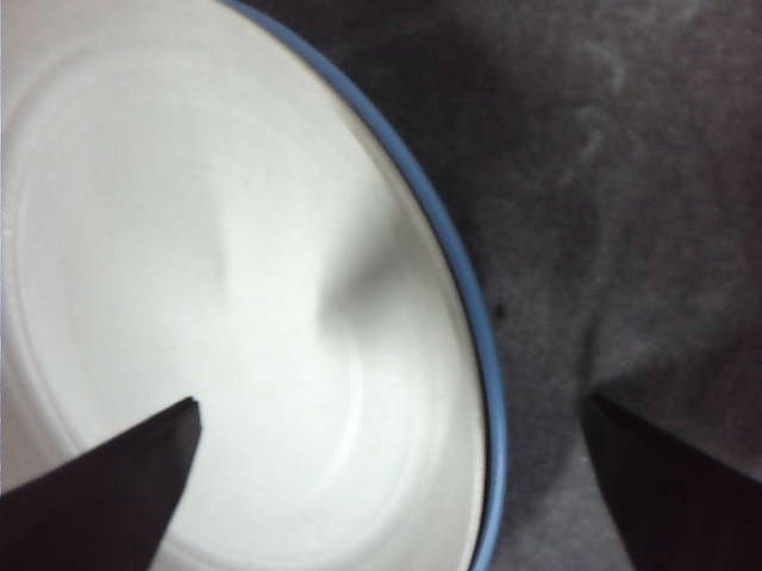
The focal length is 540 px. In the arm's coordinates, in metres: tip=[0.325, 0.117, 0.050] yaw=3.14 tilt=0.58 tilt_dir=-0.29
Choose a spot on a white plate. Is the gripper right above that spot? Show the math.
White plate: at (218, 243)
Going straight down, the gripper lands at: (423, 392)
Offset right in the picture ≈ -0.065 m
Offset up in the picture ≈ 0.033 m
Picture right, in the arm's axes = (cos(yaw), sin(yaw)) = (cos(3.14), sin(3.14)) = (-1.000, 0.002)
Picture up, in the arm's axes = (-sin(yaw), cos(yaw)) = (-0.002, -1.000)
Move = offset right * picture right + offset up * picture up = -0.065 * (-1.000, 0.002) + 0.033 * (-0.002, -1.000) = (0.065, -0.033) m
Goal = tip + move = (0.325, 0.117) + (0.065, -0.033) = (0.390, 0.084) m
Distance to move = sqrt(0.065^2 + (-0.033)^2) = 0.073 m
Lined up (within 0.02 m)? 0.073 >= 0.02, so no
